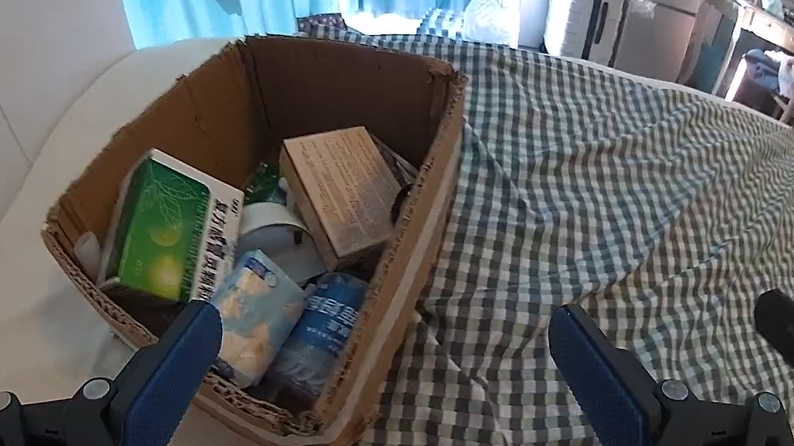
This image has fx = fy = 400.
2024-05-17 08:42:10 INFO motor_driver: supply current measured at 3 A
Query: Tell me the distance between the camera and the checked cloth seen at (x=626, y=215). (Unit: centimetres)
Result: The camera is 38.2 cm from the checked cloth seen at (x=626, y=215).
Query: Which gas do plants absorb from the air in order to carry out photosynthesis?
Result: Plants absorb carbon dioxide for photosynthesis.
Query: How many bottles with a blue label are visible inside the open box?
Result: There is one such bottle.
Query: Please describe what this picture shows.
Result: An open cardboard box holding assorted packaged items rests beside a checked cloth, with the jaws of a gripper visible at the lower edge.
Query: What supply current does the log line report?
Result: 3 A
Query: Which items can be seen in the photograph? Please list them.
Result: Cardboard box, green and white carton, tan carton, blue-labelled bottle, light blue packet, checked fabric, gripper jaws
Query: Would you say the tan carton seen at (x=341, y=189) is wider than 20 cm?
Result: nope
